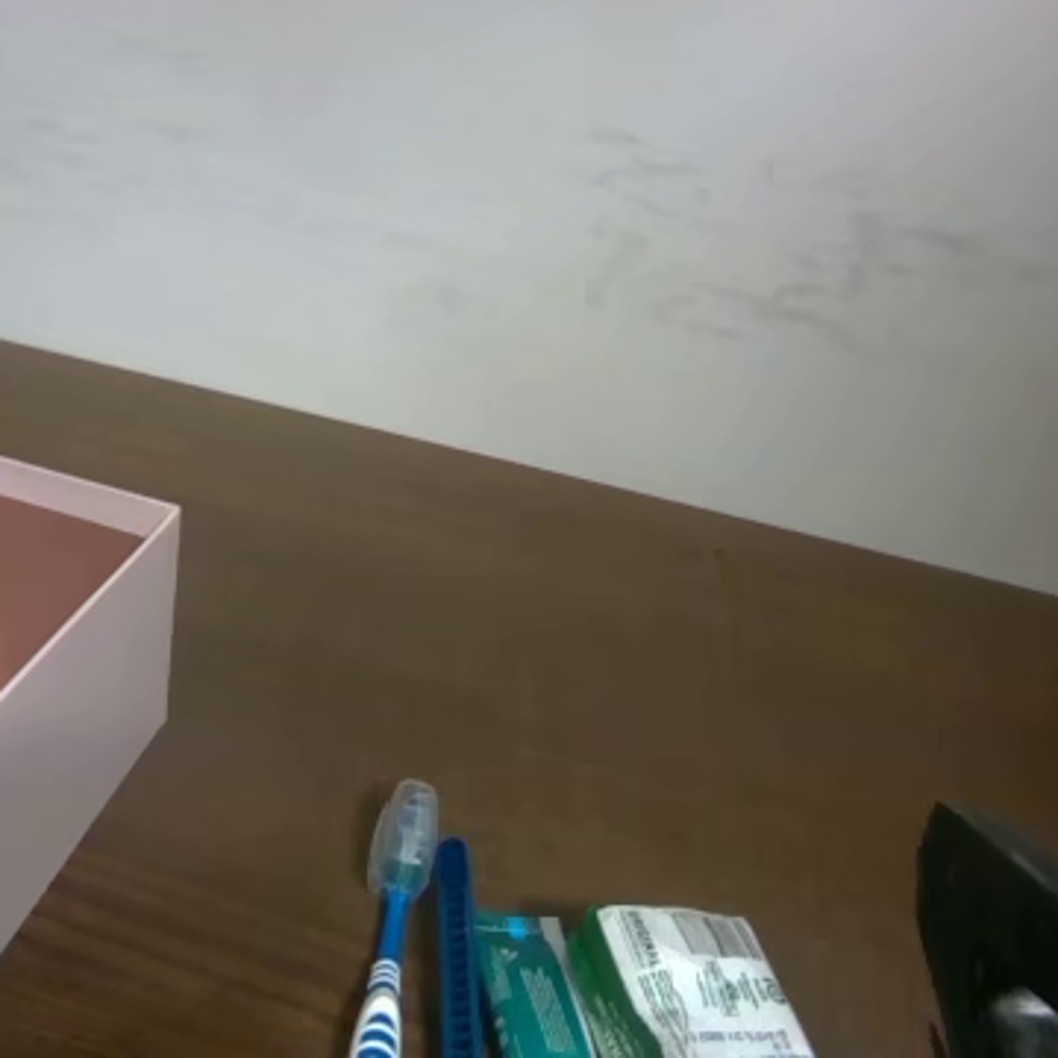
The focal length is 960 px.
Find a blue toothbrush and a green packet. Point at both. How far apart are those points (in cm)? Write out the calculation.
Blue toothbrush: at (407, 824), depth ≈ 31.1 cm
Green packet: at (518, 941), depth ≈ 29.3 cm
Gap in the image plane ≈ 4.6 cm
Depth gap = 31.1 - 29.3 = 1.8 cm
Straight-line distance = √(gap in the image plane² + depth gap²) = √(4.6² + 1.8²) = 4.9 cm
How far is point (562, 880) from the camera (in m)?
0.329
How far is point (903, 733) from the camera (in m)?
0.442
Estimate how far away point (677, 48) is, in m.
0.507
